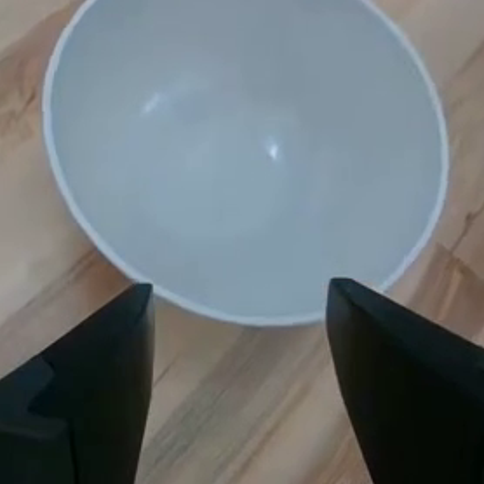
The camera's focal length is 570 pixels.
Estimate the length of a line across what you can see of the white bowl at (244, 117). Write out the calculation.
True span ~ 14.9 cm
Edges: (46, 135), (444, 135)
Span in pixels = 444 - 46 = 398 px
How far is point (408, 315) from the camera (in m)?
0.088
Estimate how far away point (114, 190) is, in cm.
24.0
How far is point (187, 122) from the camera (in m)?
0.270
